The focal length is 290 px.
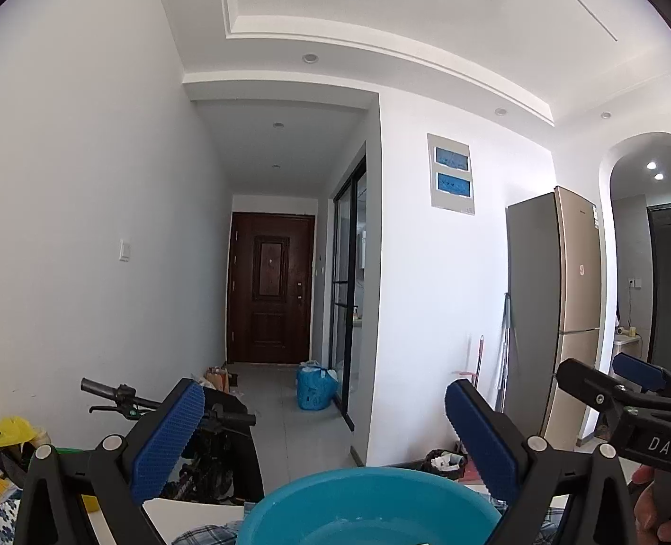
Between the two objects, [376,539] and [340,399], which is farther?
[340,399]

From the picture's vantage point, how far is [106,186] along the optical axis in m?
0.98

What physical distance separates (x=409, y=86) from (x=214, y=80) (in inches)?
58.86

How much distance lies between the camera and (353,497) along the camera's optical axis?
37.3 cm

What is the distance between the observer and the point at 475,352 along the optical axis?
168.4 cm

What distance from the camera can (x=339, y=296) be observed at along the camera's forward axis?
3.11 metres

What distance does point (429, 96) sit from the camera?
195.0cm

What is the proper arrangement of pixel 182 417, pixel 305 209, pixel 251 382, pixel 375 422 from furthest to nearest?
1. pixel 305 209
2. pixel 251 382
3. pixel 375 422
4. pixel 182 417

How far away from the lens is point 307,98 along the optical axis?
2035 millimetres

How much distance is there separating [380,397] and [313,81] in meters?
2.23

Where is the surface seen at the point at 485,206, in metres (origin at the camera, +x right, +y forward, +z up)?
(1.064, 1.838, 0.483)

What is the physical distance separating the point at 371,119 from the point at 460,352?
5.853 feet

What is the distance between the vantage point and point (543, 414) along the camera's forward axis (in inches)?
49.19

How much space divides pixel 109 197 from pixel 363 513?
149.2 centimetres

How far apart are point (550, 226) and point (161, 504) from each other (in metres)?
2.05

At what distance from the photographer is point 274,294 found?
4.25 meters

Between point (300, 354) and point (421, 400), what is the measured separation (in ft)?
9.55

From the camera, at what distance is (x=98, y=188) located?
36.26 inches

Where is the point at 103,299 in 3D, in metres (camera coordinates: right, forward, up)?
(-1.051, 1.007, -0.097)

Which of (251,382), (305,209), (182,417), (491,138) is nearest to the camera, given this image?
(182,417)

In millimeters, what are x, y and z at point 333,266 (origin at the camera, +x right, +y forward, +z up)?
(-21, 3282, 70)

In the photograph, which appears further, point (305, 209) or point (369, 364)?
point (305, 209)

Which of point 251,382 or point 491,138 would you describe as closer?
point 491,138
